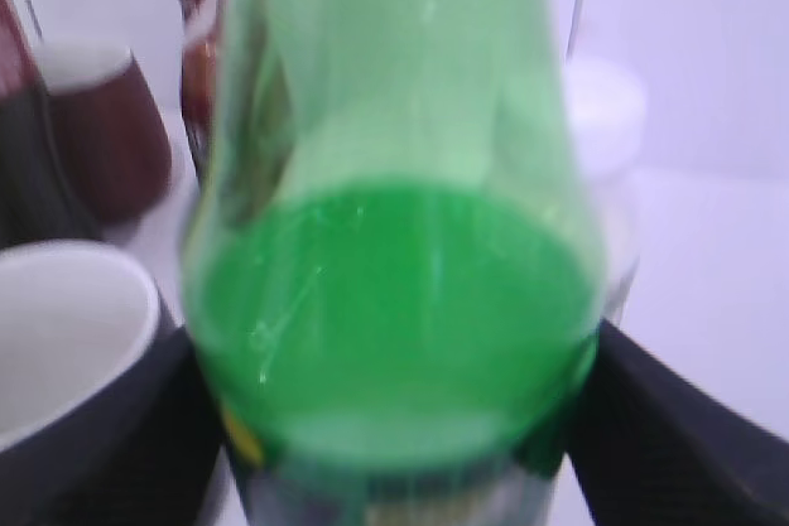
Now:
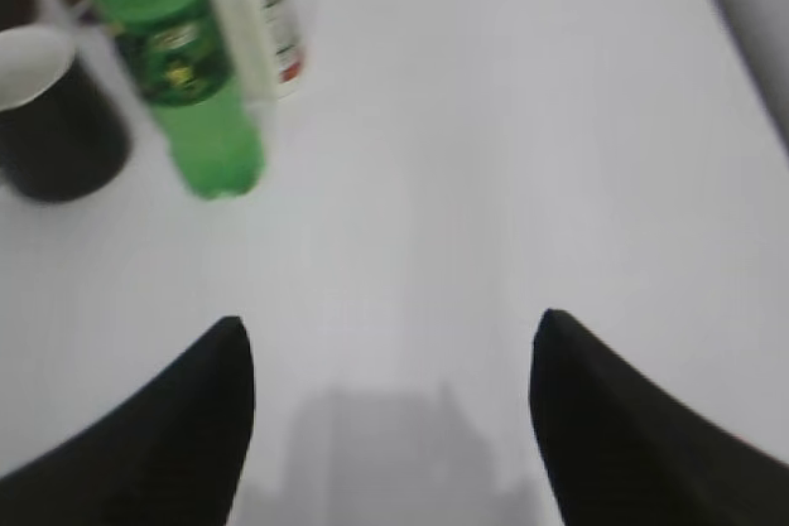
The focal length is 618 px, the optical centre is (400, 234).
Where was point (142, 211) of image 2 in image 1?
out of view
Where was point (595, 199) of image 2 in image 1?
out of view
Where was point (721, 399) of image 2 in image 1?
out of view
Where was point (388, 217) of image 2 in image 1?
out of view
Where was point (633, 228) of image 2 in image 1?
out of view
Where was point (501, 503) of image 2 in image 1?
out of view
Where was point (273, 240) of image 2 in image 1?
out of view
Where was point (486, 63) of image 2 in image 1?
out of view
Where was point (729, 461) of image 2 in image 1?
on the gripper
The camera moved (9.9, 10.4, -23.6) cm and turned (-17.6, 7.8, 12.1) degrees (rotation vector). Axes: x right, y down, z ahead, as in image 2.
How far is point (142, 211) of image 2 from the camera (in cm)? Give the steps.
Same point in image 1: out of view, so can't triangulate
Depth ~ 41.5 cm
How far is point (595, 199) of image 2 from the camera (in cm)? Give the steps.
Same point in image 1: out of view, so can't triangulate
Depth ~ 39.5 cm
